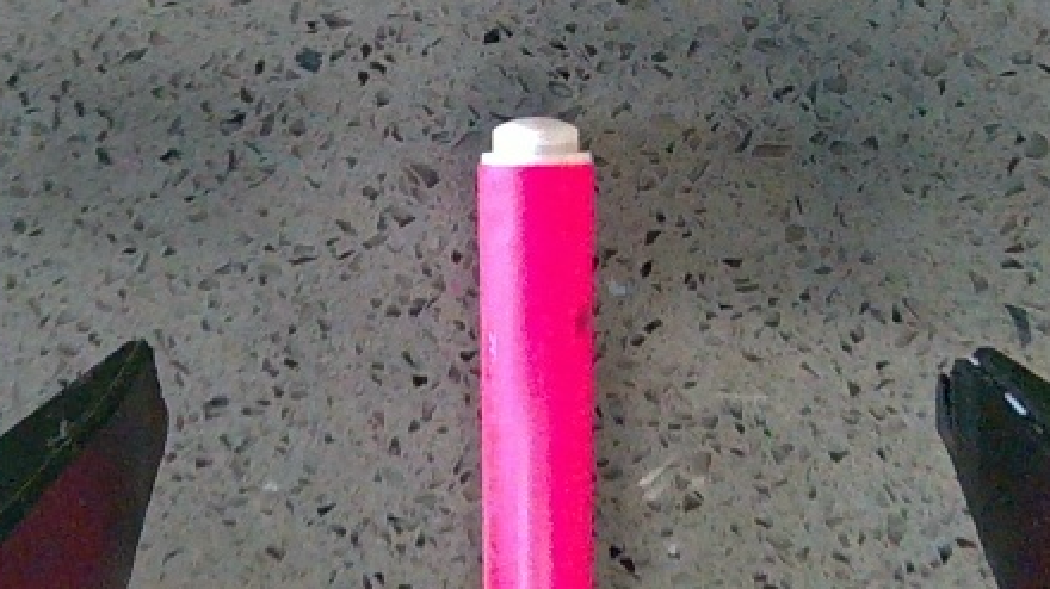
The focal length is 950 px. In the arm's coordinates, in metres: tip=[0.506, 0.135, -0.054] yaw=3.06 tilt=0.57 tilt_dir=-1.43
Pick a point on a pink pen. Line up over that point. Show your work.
Pink pen: pixel (533, 175)
Going straight down, the gripper lands at: (545, 341)
Error right in the image ≈ -0.002 m
Error up in the image ≈ 0.022 m
Image right, in the arm's axes = (cos(yaw), sin(yaw)) = (cos(3.06), sin(3.06)) = (-0.997, 0.082)
Image up, in the arm's axes = (-sin(yaw), cos(yaw)) = (-0.082, -0.997)
Move = error right × image right + error up × image up = -0.002 × (-0.997, 0.082) + 0.022 × (-0.082, -0.997) = (0.000, -0.022) m
Target = tip + move = (0.506, 0.135) + (0.000, -0.022) = (0.506, 0.113) m
Distance to move = √(0.000² + (-0.022)²) = 0.022 m
Lined up to begin with (within 0.02 m)? 0.022 ≥ 0.02, so no
